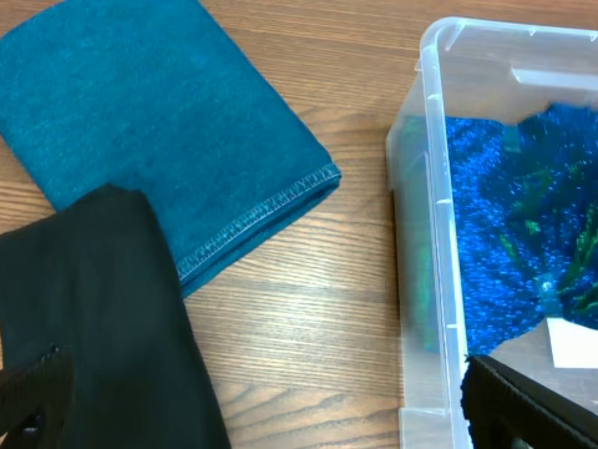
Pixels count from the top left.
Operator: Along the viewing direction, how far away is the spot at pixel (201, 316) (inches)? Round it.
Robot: About 14 inches.
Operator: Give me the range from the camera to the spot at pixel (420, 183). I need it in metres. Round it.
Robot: Maybe 0.33 metres.
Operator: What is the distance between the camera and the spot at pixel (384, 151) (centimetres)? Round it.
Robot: It's about 43 centimetres away.
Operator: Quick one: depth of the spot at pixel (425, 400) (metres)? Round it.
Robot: Depth: 0.31 metres.
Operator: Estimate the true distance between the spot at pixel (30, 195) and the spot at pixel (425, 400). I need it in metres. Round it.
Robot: I get 0.39 metres.
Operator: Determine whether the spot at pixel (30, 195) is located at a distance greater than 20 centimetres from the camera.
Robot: yes
